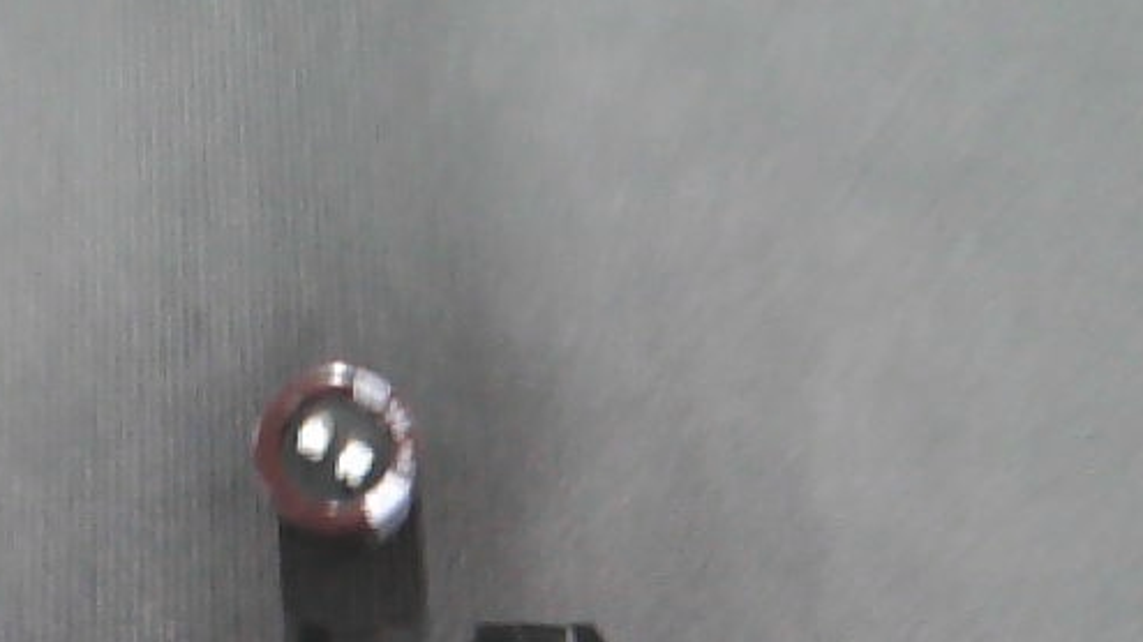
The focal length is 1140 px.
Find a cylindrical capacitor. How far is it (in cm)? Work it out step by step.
Location: (333, 444)
Opposite edges: (328, 535), (344, 362)
Apparent size = √((344 - 328)² + (535 - 362)²) = 174 px
Physical size ≈ 3.2 cm
Distance from the camera = focal length · physical size / apparent size = 1140 · 3.2 / 174 = 21.0 cm
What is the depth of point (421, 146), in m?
0.261
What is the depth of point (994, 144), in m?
0.264
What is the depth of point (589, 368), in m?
0.252
